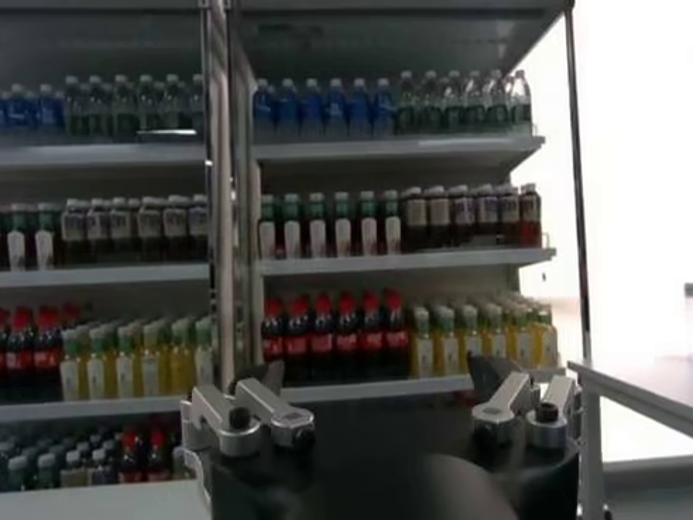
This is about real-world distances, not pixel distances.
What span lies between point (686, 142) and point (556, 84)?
68.6 centimetres

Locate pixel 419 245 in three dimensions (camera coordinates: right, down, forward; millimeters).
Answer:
(221, -44, 1394)

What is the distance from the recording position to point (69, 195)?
1638mm

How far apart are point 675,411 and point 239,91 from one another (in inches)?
49.52

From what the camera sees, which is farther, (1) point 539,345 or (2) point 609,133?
(2) point 609,133

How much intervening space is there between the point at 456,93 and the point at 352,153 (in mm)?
374

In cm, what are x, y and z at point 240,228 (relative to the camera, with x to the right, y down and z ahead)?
(-29.4, -8.8, 132.4)

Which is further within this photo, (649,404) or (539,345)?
(539,345)

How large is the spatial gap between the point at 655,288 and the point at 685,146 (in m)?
0.63

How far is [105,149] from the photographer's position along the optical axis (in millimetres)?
1337

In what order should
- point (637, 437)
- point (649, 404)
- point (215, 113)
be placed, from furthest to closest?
point (637, 437) > point (215, 113) > point (649, 404)

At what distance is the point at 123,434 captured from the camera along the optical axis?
4.358ft

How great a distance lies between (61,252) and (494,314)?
125.2cm

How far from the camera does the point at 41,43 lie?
4.810 ft

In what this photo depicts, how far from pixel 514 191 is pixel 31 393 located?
1478 millimetres

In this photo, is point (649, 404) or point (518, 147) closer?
point (649, 404)

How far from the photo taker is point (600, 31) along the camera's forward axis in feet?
6.30

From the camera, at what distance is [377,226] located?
138.6cm

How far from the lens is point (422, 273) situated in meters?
1.67

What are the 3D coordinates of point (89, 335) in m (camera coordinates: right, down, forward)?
(-0.727, 0.214, 1.350)

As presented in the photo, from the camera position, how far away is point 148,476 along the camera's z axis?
1264 mm

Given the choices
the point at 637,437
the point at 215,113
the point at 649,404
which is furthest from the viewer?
the point at 637,437

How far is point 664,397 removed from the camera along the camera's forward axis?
0.83 m
